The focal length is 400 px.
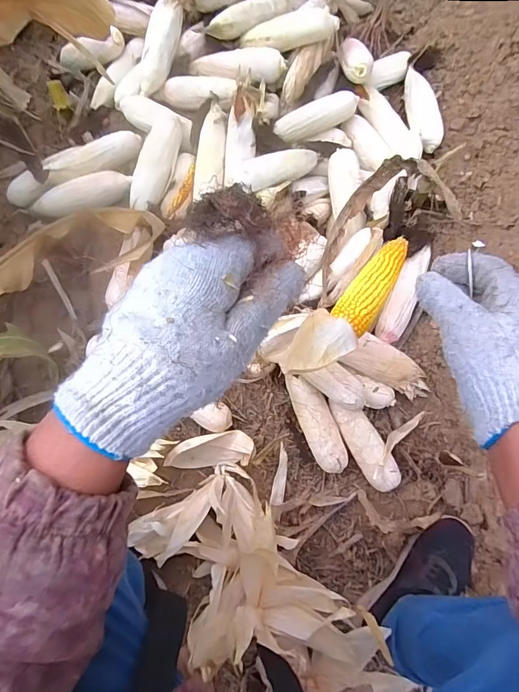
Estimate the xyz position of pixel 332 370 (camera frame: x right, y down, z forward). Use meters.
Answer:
(0.123, 0.042, 0.678)

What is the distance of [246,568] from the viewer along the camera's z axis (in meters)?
0.606

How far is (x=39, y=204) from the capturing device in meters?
0.829

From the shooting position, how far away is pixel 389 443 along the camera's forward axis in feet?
2.313

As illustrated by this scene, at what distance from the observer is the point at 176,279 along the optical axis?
211 millimetres

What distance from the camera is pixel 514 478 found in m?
0.282

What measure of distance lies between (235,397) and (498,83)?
2.743ft

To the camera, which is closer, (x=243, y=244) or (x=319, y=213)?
(x=243, y=244)

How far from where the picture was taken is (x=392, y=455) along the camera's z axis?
2.362ft

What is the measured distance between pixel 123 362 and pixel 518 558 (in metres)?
0.277

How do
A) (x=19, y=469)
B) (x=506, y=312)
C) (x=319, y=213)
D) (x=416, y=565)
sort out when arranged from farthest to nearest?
1. (x=319, y=213)
2. (x=416, y=565)
3. (x=506, y=312)
4. (x=19, y=469)

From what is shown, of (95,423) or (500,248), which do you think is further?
(500,248)

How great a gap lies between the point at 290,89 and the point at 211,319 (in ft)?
2.681

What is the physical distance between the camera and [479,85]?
2.814ft

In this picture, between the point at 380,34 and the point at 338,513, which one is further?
the point at 380,34

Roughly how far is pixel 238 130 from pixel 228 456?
61.1cm

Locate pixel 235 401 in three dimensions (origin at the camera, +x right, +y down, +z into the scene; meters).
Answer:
(-0.045, 0.104, 0.751)

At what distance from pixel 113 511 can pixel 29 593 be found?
0.050 m

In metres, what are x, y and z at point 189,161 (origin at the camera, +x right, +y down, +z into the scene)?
(-0.141, -0.373, 0.822)

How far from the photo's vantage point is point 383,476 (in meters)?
0.670

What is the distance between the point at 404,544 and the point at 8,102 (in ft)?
3.671

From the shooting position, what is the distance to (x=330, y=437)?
2.278 feet

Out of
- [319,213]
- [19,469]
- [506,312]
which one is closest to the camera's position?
[19,469]
